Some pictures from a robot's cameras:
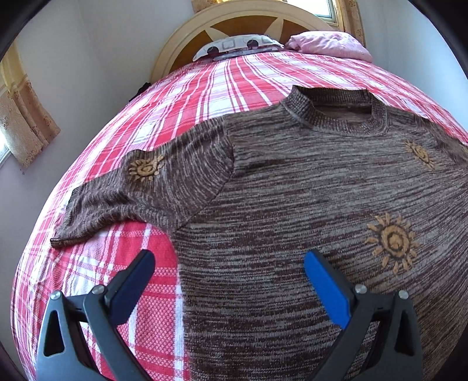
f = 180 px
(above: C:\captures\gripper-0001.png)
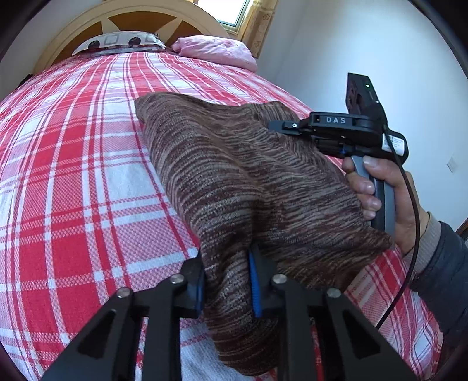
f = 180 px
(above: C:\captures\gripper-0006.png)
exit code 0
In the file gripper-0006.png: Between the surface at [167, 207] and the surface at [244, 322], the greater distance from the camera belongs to the surface at [167, 207].
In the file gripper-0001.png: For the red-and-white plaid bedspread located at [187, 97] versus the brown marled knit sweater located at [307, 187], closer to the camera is the brown marled knit sweater.
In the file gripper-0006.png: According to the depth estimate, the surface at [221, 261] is 92 millimeters from the camera.
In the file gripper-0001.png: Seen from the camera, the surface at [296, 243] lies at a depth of 113 millimeters.
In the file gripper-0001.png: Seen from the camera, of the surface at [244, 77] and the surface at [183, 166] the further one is the surface at [244, 77].
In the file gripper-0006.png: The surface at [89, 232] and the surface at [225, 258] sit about 101 millimeters from each other.
